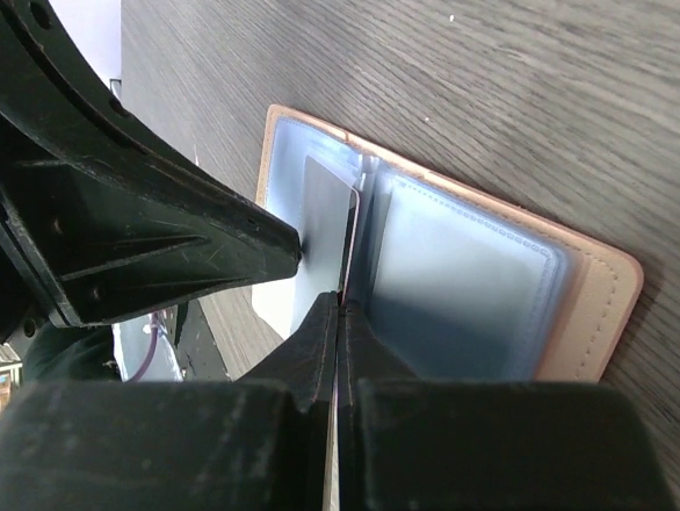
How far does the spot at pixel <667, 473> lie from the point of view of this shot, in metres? 0.083 m
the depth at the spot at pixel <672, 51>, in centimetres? 7.5 cm
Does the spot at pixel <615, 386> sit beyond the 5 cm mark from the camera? Yes
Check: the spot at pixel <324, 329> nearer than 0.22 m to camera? Yes
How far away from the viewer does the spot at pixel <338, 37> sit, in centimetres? 15.8 cm
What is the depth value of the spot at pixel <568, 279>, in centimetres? 9.2 cm
